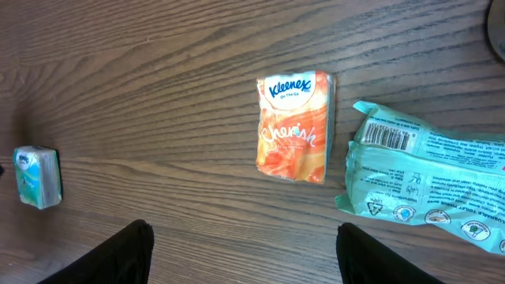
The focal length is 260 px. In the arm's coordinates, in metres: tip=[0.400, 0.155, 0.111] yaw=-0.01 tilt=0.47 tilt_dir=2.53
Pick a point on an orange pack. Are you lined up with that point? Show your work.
Orange pack: at (293, 129)
Going straight down, the gripper lands at: (301, 170)
Offset right in the image ≈ -0.007 m
Offset up in the image ≈ 0.028 m
Image right, in the arm's axes = (cos(yaw), sin(yaw)) = (cos(-0.01), sin(-0.01)) = (1.000, -0.010)
Image up, in the arm's axes = (-sin(yaw), cos(yaw)) = (0.010, 1.000)
Move = offset right × image right + offset up × image up = -0.007 × (1.000, -0.010) + 0.028 × (0.010, 1.000) = (-0.007, 0.028) m
Target = tip + move = (0.400, 0.155) + (-0.007, 0.028) = (0.393, 0.183) m
Length of the move = √((-0.007)² + 0.028²) = 0.029 m
Lined up (within 0.02 m)? 0.029 ≥ 0.02, so no
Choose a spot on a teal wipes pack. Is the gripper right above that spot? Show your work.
Teal wipes pack: at (430, 185)
Going straight down, the gripper lands at: (301, 170)
Offset right in the image ≈ 0.076 m
Offset up in the image ≈ -0.001 m
Image right, in the arm's axes = (cos(yaw), sin(yaw)) = (cos(-0.01), sin(-0.01)) = (1.000, -0.010)
Image up, in the arm's axes = (-sin(yaw), cos(yaw)) = (0.010, 1.000)
Move = offset right × image right + offset up × image up = 0.076 × (1.000, -0.010) + (-0.001) × (0.010, 1.000) = (0.076, -0.002) m
Target = tip + move = (0.400, 0.155) + (0.076, -0.002) = (0.476, 0.153) m
Length of the move = √(0.076² + (-0.002)²) = 0.076 m
Lined up (within 0.02 m)? 0.076 ≥ 0.02, so no
